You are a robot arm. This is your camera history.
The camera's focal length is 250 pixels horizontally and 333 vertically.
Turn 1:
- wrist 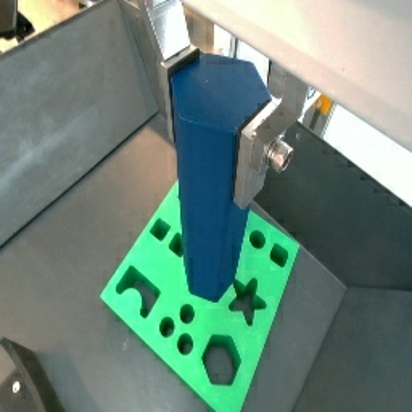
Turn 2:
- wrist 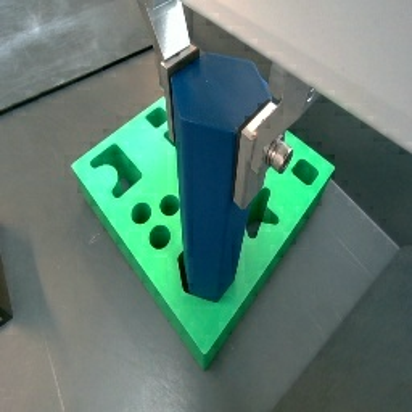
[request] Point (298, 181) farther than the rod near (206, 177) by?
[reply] 16.1 cm
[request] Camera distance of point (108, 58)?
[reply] 48.8 cm
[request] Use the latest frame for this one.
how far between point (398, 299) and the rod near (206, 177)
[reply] 24.2 cm
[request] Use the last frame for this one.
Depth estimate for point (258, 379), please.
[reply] 24.6 cm
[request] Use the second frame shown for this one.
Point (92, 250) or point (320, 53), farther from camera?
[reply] Point (92, 250)
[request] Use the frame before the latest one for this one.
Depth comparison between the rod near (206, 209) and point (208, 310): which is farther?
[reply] Point (208, 310)
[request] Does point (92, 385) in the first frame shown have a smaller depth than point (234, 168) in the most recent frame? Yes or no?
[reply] No
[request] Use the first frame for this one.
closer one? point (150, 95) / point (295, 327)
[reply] Point (295, 327)
